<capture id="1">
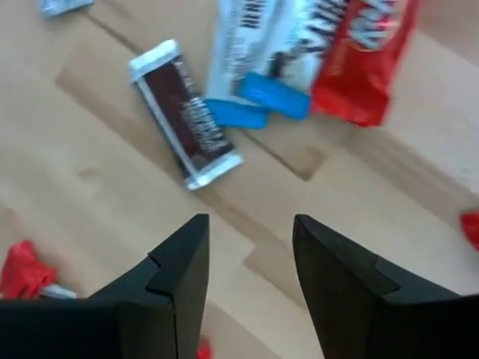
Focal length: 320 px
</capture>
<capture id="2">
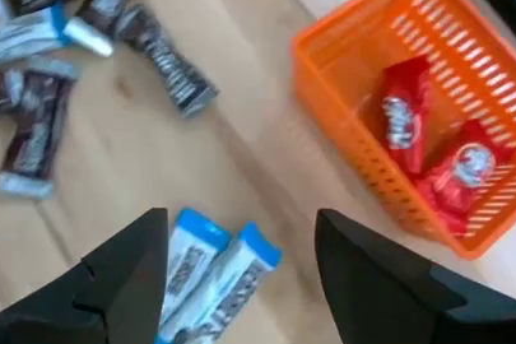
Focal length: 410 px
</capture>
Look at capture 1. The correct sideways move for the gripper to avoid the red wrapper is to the left.
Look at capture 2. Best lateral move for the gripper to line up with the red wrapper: right.
